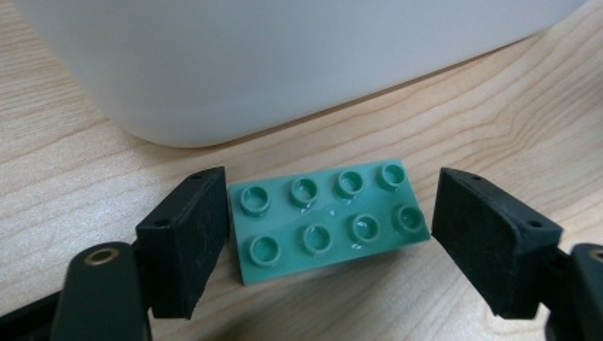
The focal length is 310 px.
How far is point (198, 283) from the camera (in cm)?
7.1
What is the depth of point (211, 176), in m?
0.082
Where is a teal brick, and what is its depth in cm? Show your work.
Pixel: (317, 219)
Edges: (235, 235), (412, 193)
Span in the image = sqrt((412 - 235)**2 + (235 - 193)**2) = 182 px
Actual span ~ 6.3 cm
Depth = focal length * actual span / span in the image = 310 * 6.3 / 182 = 10.7 cm
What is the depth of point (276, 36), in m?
0.071
